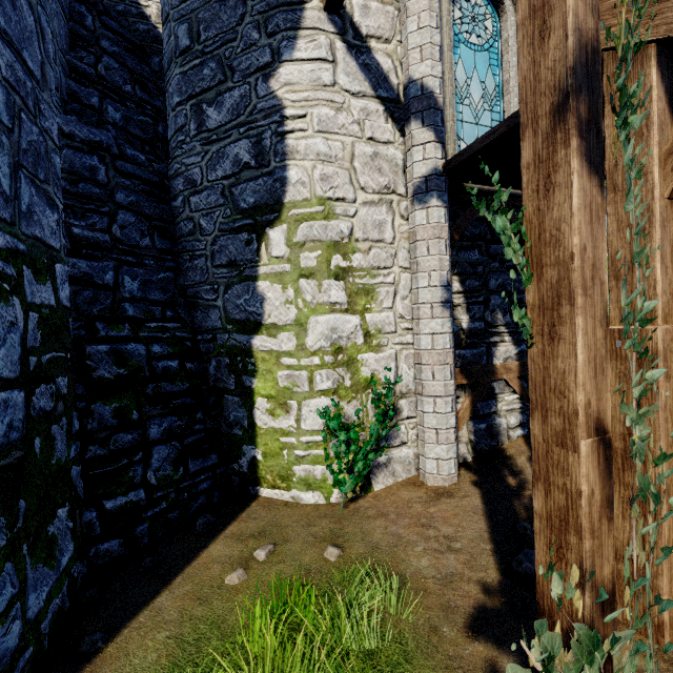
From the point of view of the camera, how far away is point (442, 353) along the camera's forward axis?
5.22 m

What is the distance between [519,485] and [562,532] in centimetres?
349

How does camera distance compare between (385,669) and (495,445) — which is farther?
(495,445)

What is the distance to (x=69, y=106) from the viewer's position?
561 centimetres

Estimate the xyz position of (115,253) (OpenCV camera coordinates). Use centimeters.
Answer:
(-352, -131, 534)

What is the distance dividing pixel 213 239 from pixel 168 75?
11.0ft

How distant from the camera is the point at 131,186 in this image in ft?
19.0

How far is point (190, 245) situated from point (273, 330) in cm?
230

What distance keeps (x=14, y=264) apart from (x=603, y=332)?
4377 mm

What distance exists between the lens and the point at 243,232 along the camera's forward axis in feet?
18.1

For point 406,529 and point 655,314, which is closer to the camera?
point 655,314

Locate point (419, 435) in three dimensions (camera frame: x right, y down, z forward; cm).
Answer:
(136, 164, 555)

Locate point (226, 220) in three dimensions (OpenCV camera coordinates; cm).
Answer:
(-185, -195, 566)

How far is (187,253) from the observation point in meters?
6.04

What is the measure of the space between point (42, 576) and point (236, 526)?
221 centimetres

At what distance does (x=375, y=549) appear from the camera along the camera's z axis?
4.13 metres

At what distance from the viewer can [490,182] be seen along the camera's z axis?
5863mm

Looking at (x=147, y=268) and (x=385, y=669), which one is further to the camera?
(x=147, y=268)

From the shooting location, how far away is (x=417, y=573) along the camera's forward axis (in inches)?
145

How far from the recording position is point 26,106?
3.22m

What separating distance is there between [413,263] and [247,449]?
163 inches

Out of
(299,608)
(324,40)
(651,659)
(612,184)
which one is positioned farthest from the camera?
(324,40)

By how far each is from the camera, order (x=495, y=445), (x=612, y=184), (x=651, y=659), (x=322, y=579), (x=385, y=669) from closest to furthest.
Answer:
(x=651, y=659), (x=385, y=669), (x=612, y=184), (x=322, y=579), (x=495, y=445)
